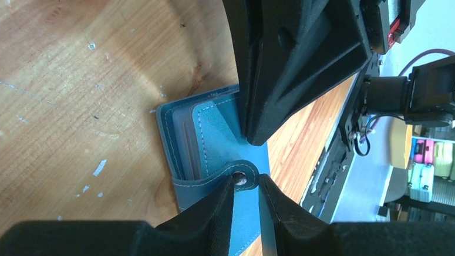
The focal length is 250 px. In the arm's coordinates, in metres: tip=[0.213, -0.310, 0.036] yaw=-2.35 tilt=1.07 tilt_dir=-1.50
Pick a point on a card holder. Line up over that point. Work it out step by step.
Card holder: at (209, 152)
Spot straight below the gripper: (243, 175)
Error right in the picture ≈ -0.020 m
Error up in the picture ≈ 0.016 m
Picture right, in the arm's axes = (cos(yaw), sin(yaw)) = (cos(-2.35), sin(-2.35)) = (-0.703, -0.711)
Picture up, in the arm's axes = (-sin(yaw), cos(yaw)) = (0.711, -0.703)
Move = error right · picture right + error up · picture up = -0.020 · (-0.703, -0.711) + 0.016 · (0.711, -0.703) = (0.025, 0.003) m
New position = tip + move = (0.213, -0.310) + (0.025, 0.003) = (0.238, -0.307) m
Length of the move = √(0.025² + 0.003²) = 0.025 m
Already lined up (within 0.02 m)? 0.025 ≥ 0.02, so no
